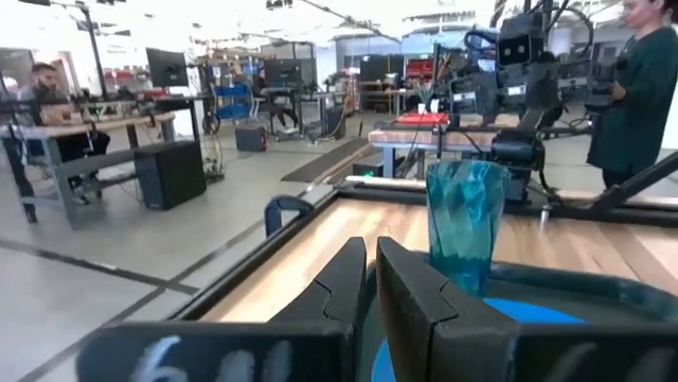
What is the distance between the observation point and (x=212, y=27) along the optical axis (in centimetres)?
496.4

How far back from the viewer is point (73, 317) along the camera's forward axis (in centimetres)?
182.1

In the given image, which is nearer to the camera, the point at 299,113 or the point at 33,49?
the point at 33,49

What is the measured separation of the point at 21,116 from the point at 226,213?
1.87 m

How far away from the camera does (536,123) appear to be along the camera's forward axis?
62.2 cm

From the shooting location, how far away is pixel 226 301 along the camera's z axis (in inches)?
17.06

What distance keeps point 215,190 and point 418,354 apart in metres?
4.08

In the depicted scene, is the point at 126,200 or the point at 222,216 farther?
the point at 126,200

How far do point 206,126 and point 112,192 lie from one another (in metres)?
1.59

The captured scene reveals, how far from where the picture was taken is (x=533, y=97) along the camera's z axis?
1.518 ft

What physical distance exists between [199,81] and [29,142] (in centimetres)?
246.2

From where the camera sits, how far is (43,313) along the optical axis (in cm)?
187.0

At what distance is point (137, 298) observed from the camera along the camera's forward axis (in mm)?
1967

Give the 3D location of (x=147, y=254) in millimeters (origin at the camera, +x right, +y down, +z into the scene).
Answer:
(-1412, 438, 2488)

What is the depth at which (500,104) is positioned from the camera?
1.649ft

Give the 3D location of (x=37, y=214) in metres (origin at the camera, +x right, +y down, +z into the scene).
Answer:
(-2.954, 0.203, 3.302)

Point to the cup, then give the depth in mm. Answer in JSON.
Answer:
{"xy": [465, 216], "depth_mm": 379}

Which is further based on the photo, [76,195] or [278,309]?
[76,195]
